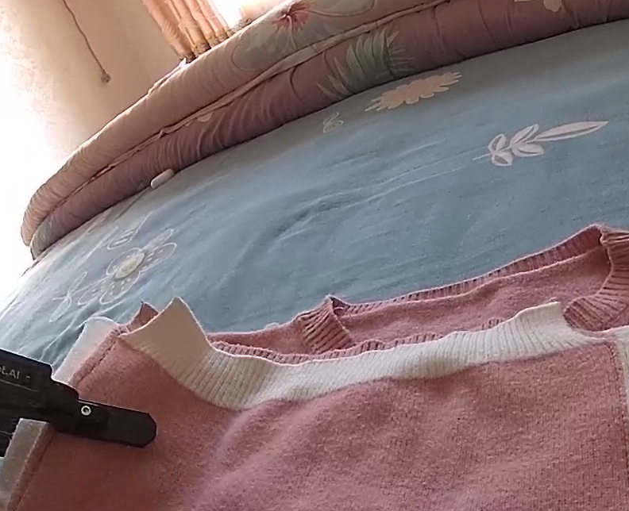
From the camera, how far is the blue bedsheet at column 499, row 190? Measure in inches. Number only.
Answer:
18.0
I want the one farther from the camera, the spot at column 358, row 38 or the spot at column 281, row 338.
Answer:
spot at column 358, row 38
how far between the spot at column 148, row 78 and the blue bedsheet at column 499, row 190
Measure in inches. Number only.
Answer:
107.9
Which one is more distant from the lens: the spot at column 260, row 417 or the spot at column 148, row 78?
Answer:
spot at column 148, row 78
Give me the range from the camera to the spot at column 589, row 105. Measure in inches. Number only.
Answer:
20.6
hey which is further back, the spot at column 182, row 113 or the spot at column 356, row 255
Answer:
spot at column 182, row 113
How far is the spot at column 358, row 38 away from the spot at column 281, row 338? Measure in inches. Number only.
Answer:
30.1
